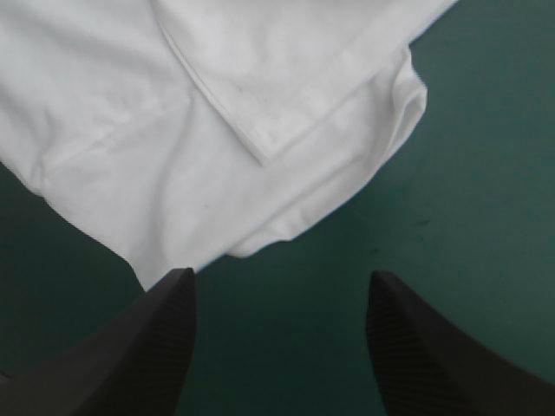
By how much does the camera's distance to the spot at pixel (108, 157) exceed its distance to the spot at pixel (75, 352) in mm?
194 millimetres.
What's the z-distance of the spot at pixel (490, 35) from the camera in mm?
243 millimetres.
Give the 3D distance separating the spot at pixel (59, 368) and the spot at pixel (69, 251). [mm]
229 millimetres.
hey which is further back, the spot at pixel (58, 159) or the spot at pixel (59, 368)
The spot at pixel (58, 159).
